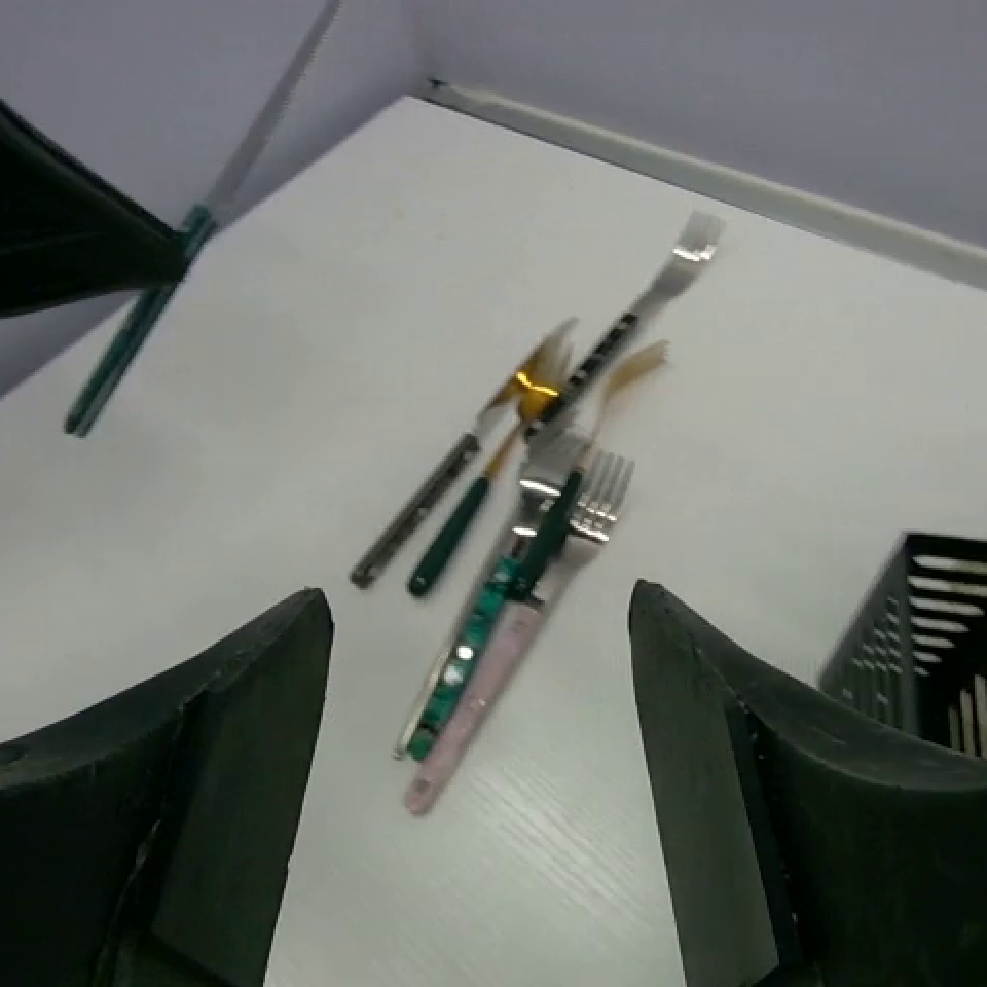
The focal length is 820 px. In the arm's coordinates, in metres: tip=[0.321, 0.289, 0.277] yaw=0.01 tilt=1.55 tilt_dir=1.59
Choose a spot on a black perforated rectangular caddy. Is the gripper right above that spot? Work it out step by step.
Black perforated rectangular caddy: pixel (957, 638)
Where the gripper would land: (602, 907)
Gap right in the picture ≈ 0.141 m
Gap up in the picture ≈ 0.063 m
Picture right, in the arm's axes = (cos(yaw), sin(yaw)) = (cos(0.01), sin(0.01)) = (1.000, 0.010)
Picture up, in the arm's axes = (-sin(yaw), cos(yaw)) = (-0.010, 1.000)
Move = gap right × picture right + gap up × picture up = 0.141 × (1.000, 0.010) + 0.063 × (-0.010, 1.000) = (0.140, 0.064) m
Target = tip + move = (0.321, 0.289) + (0.140, 0.064) = (0.461, 0.353) m
Distance to move = √(0.140² + 0.064²) = 0.154 m
Lined up (within 0.02 m)? 0.154 ≥ 0.02, so no
